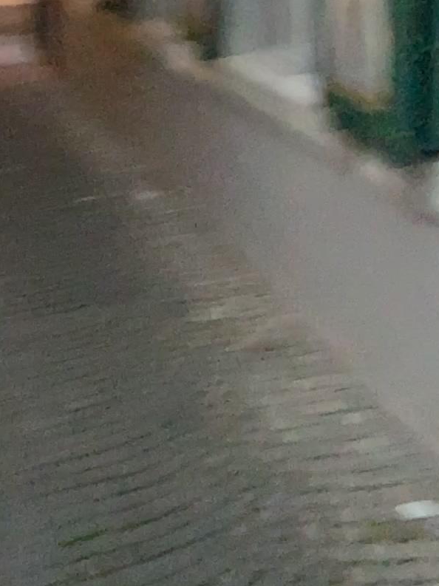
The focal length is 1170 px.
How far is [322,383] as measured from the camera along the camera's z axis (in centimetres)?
353

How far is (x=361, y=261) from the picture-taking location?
3.10 m

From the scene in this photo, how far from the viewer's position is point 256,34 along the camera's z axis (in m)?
4.06

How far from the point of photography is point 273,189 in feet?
12.6

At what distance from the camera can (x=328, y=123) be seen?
289 centimetres

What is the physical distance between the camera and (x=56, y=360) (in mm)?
3944

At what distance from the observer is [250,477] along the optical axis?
120 inches

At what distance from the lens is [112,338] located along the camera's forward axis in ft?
13.6

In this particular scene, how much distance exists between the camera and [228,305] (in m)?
4.32
